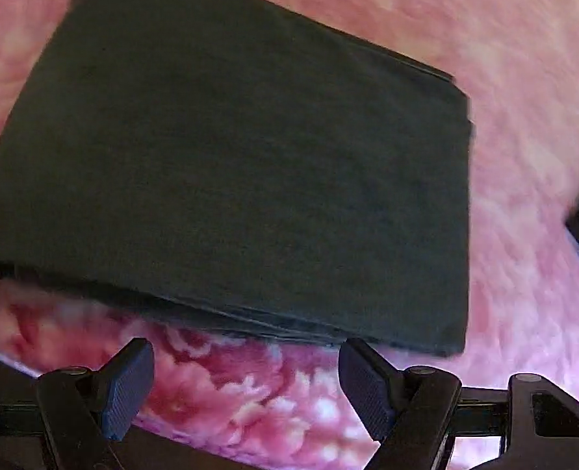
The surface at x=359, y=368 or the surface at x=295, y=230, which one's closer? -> surface at x=359, y=368
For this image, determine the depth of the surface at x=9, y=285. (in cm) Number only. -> 26.0
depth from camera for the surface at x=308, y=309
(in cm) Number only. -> 25.6
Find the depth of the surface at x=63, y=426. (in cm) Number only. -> 7.0
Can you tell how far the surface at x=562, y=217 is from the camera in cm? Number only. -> 38.5
